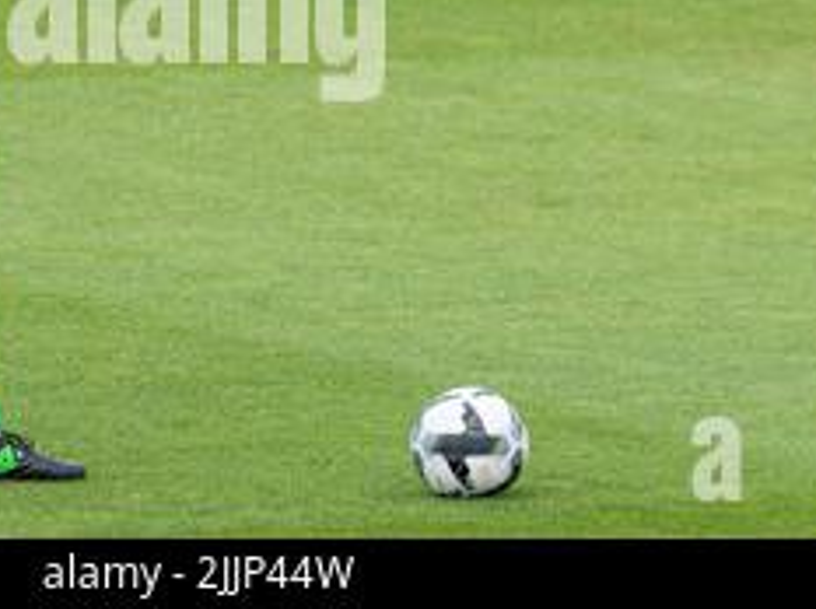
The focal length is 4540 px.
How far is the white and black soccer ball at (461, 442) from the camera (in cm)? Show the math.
Endpoints: (409, 443), (529, 443)
Real span: about 30.3 cm
Apparent span = 529 - 409 = 120 px
Depth = focal length * real span / apparent span = 4540 * 30.3 / 120 = 1146.3 cm
